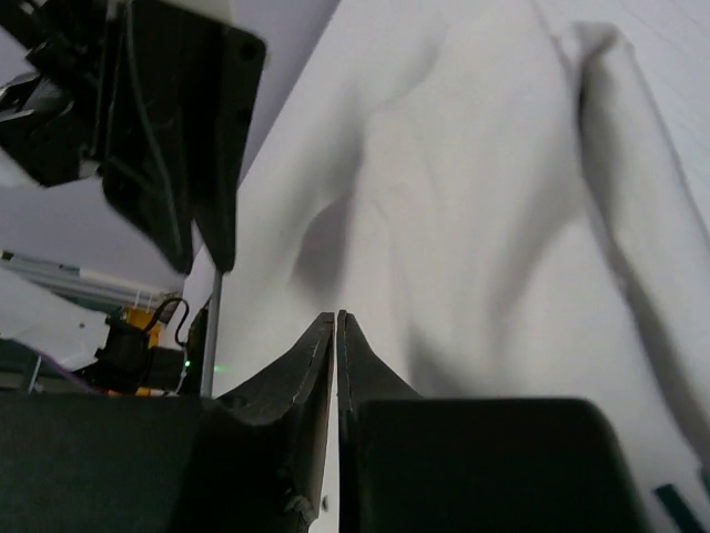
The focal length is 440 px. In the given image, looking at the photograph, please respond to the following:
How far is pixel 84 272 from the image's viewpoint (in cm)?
92.4

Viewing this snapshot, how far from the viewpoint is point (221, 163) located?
0.695ft

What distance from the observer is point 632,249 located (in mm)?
150

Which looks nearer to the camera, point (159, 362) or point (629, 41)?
point (629, 41)

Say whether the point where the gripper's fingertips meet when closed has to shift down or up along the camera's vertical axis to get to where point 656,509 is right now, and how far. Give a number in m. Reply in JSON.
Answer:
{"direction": "down", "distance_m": 0.050}

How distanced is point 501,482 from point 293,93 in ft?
2.120

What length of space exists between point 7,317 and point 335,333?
20.17 inches

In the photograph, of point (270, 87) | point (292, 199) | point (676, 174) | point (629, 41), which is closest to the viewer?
point (676, 174)

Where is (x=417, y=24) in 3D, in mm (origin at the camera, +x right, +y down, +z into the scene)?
(49, -194, 336)

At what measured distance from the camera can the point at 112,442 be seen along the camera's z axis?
0.031 meters

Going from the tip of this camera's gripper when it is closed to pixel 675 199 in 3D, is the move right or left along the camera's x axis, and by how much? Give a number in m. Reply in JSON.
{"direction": "right", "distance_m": 0.112}

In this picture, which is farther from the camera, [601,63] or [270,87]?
[270,87]

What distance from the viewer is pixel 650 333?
13.8cm

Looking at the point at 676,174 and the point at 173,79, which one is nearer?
the point at 676,174

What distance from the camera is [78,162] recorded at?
0.306 m

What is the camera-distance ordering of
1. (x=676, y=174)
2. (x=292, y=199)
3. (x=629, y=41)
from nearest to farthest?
(x=676, y=174) < (x=629, y=41) < (x=292, y=199)

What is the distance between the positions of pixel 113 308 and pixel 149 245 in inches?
7.57

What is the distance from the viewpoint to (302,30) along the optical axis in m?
0.581

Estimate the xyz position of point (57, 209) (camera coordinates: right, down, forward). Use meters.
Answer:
(-0.539, -0.115, 0.777)

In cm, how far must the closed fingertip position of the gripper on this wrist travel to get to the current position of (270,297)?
32.2

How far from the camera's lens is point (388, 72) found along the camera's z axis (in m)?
0.356

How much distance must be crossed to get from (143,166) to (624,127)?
0.717 ft

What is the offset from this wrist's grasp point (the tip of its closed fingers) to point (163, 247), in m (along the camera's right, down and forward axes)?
(-0.084, -0.029, 0.054)

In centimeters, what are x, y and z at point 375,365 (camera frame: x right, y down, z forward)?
(0.4, 2.0, 9.5)

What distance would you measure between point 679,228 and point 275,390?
13.8 centimetres

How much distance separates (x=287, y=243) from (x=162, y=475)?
0.432 meters

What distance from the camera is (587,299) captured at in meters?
0.155
